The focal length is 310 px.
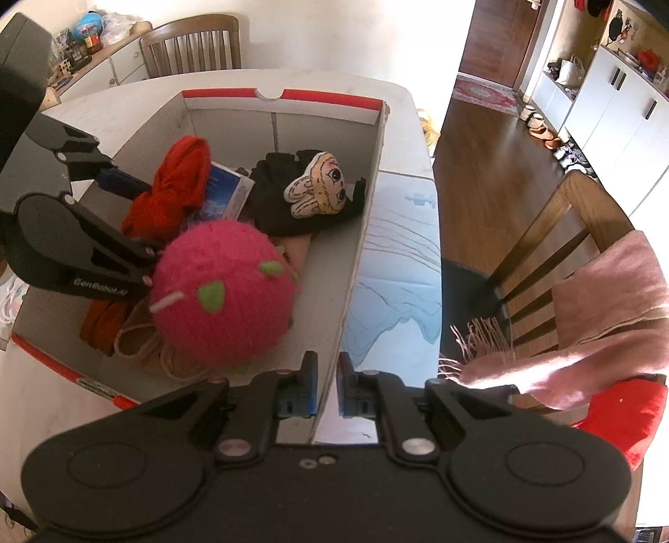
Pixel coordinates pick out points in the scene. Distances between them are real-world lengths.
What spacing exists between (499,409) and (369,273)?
0.212 meters

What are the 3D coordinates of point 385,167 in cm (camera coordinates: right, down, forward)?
(6.5, -14.2, 34.4)

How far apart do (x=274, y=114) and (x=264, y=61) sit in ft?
3.566

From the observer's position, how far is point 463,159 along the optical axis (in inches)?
59.57

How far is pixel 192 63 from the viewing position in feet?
3.108

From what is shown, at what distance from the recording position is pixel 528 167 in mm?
1560

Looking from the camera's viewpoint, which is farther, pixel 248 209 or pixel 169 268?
pixel 248 209

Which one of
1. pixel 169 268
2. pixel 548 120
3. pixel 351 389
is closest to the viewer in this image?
pixel 351 389

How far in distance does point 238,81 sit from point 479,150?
1.614m

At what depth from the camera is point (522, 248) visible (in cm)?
55.4

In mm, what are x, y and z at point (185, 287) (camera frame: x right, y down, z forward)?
(-79, 0, 156)

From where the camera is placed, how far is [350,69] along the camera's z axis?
1.026 meters

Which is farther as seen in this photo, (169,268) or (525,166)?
(525,166)

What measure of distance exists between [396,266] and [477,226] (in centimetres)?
118.6

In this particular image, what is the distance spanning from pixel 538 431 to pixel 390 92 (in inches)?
20.88

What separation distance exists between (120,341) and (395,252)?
0.813 ft

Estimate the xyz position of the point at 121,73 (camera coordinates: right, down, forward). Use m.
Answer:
(-0.793, -0.814, 0.768)

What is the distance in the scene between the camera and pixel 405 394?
8.0 cm

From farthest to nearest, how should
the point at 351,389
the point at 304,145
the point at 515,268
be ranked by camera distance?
the point at 515,268, the point at 304,145, the point at 351,389

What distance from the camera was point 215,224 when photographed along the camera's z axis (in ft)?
0.589

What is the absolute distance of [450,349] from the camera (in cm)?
56.3

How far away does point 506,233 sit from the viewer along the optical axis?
126.1cm

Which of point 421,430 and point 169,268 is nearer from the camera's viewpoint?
point 421,430
